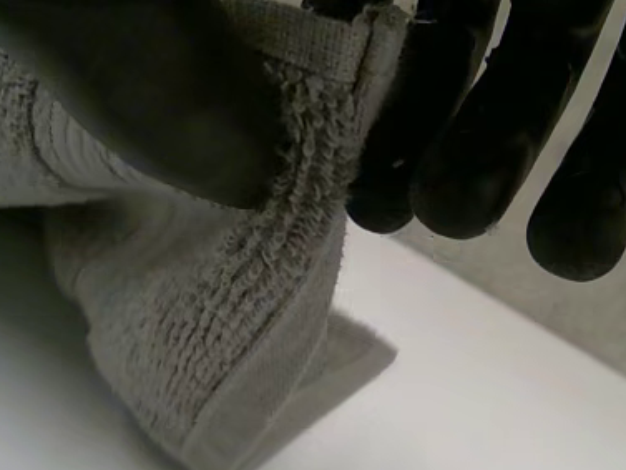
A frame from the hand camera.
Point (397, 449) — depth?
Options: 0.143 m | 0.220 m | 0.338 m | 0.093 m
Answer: 0.338 m
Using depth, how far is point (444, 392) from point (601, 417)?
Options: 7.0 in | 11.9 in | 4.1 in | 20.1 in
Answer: 7.0 in
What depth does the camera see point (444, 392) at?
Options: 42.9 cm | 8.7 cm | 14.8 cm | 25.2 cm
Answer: 42.9 cm
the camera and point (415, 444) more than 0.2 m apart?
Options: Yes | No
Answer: Yes
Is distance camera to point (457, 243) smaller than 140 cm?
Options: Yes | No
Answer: Yes
